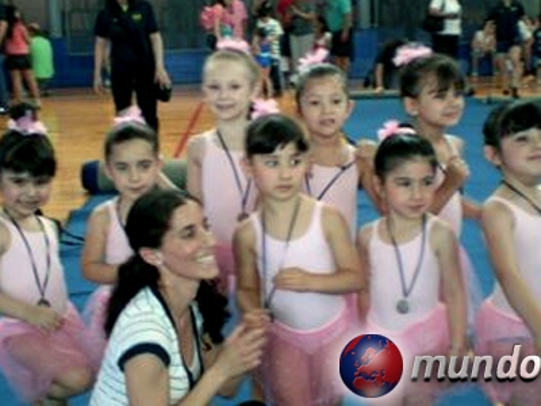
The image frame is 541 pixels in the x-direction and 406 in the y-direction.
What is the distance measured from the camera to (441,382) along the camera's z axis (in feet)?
9.35

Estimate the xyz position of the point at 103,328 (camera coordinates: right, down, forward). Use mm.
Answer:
(-500, 375, 2826)

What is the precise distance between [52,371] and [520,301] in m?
1.48

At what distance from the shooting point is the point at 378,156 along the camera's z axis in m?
2.83

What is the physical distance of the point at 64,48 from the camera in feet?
56.9

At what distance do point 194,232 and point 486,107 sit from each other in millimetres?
10105

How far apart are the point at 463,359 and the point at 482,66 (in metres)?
15.0

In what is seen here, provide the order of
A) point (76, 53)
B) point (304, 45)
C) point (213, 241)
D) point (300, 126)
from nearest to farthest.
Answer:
point (213, 241), point (300, 126), point (304, 45), point (76, 53)

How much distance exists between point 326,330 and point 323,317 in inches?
1.7

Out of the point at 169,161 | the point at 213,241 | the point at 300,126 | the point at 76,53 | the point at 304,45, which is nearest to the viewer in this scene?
the point at 213,241

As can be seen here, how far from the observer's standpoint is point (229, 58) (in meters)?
3.44

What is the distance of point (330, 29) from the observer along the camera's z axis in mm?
14638

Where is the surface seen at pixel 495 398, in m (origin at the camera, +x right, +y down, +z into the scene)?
(0.69, 0.60, 2.84)

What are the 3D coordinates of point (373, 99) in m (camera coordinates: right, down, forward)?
(1.51, -1.51, 13.62)

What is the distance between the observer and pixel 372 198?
3.30 m

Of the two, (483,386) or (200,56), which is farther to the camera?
(200,56)

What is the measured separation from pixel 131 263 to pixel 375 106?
10.5 metres

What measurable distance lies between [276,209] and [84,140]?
25.0 feet

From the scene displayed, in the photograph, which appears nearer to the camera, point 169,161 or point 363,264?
point 363,264

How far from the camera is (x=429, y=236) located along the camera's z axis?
281cm

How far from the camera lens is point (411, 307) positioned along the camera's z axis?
2858mm

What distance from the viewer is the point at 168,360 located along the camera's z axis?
228cm

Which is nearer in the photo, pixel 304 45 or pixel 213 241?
pixel 213 241
